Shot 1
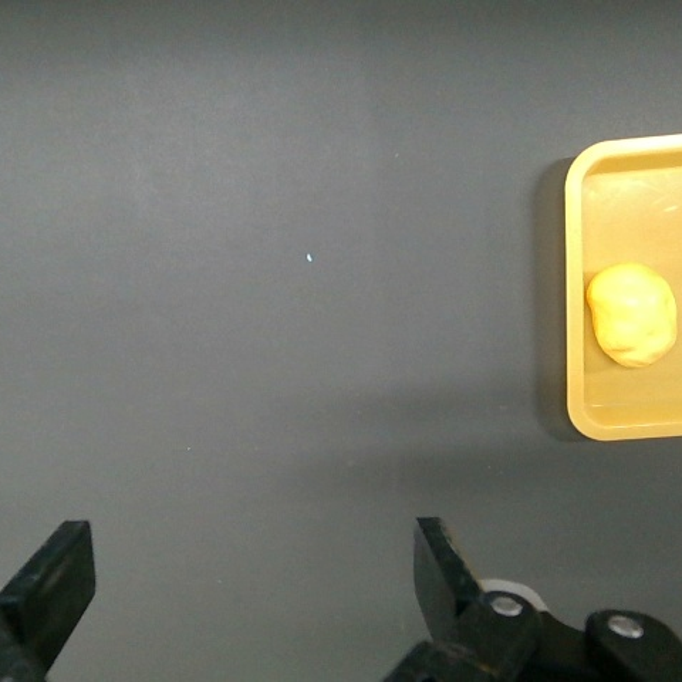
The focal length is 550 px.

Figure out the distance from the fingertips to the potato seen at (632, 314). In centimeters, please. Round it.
43cm
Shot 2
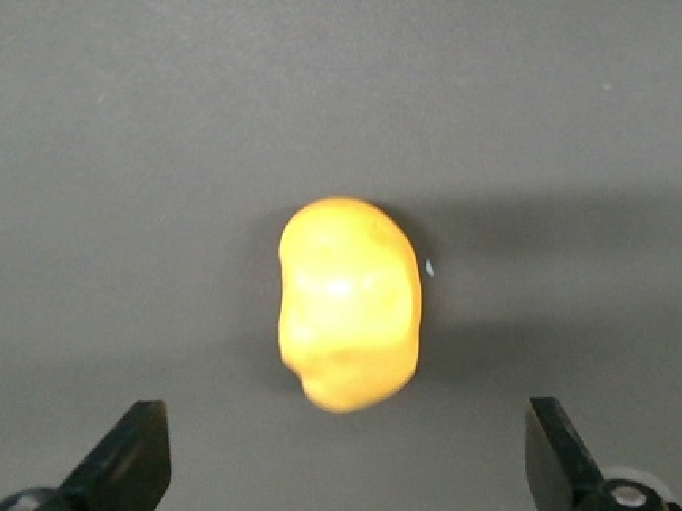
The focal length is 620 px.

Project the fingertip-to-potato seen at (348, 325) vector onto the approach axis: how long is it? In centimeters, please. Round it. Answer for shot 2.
9cm
